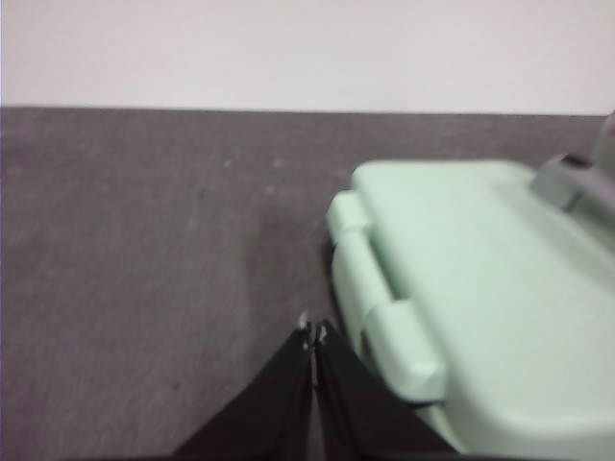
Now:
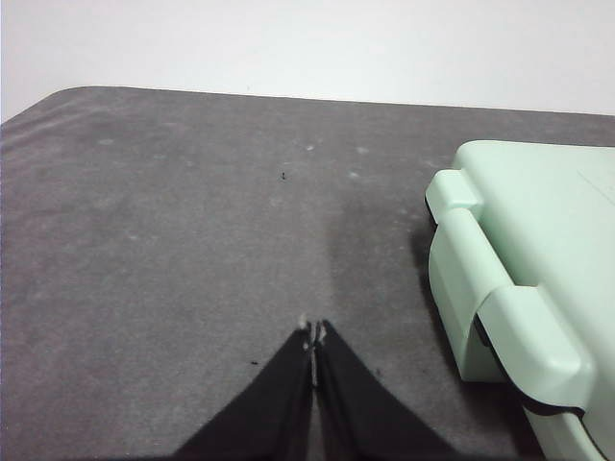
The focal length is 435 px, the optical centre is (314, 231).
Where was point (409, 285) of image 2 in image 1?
[319, 296]
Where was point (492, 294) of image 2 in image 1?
[372, 311]
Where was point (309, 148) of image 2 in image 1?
[226, 164]
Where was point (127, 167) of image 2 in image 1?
[38, 196]
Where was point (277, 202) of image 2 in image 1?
[195, 223]
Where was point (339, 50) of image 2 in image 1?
[252, 62]
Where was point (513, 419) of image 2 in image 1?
hidden
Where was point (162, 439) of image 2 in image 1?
out of view
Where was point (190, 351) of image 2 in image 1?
[114, 382]
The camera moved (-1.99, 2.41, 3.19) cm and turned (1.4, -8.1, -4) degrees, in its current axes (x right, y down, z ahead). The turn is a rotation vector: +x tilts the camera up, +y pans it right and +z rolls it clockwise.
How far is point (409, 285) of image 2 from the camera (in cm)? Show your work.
Match in image 1: (319, 296)
Lens distortion: small
Corrected for the turn = (319, 296) rotated by (-1.4, 8.1, 4) degrees = (376, 310)
Disparity in x = 376 - 409 = -33 px
Pixels from centre = 376 - 314 = 62 px
Depth = (focal length * move right - pixels from centre * move ahead) / disparity = (435 * (-1.99) - 62 * 3.19) / (-33) = (-865.65 - 197.78) / (-33) = -1063.43 / (-33) = 32.2 cm
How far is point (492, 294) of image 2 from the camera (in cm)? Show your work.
Match in image 1: (372, 311)
Lens distortion: small
Corrected for the turn = (372, 311) rotated by (-1.4, 8.1, 4) degrees = (430, 331)
Disparity in x = 430 - 492 = -62 px
Pixels from centre = 430 - 314 = 116 px
Depth = (focal length * move right - pixels from centre * move ahead) / disparity = (435 * (-1.99) - 116 * 3.19) / (-62) = (-865.65 - 370.04) / (-62) = -1235.69 / (-62) = 19.9 cm
